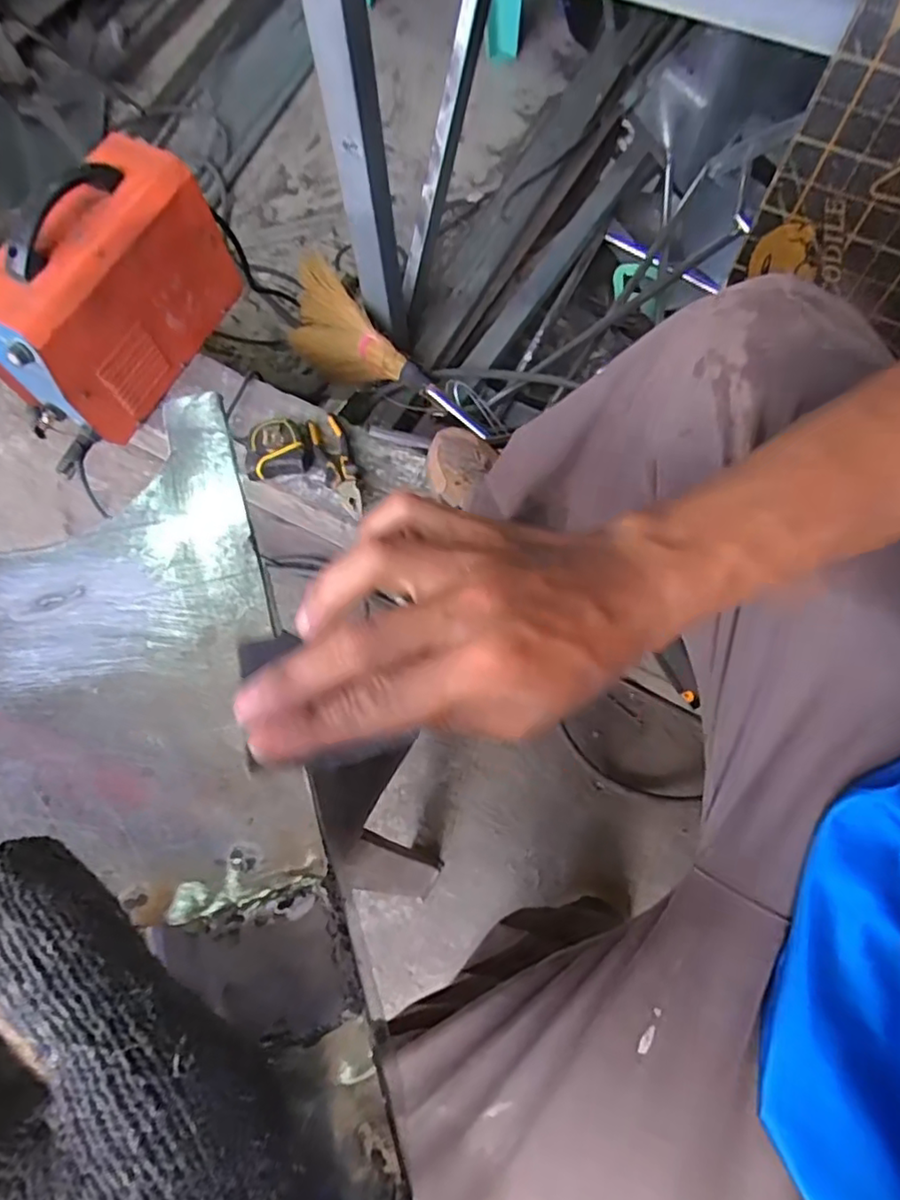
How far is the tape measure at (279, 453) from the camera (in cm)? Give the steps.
Endpoints: (245, 449), (314, 449)
True span: about 9.3 cm
Apparent span = 314 - 245 = 69 px
Focal length: about 610 px
Distance = focal length * true span / apparent span = 610 * 9.3 / 69 = 82.2 cm
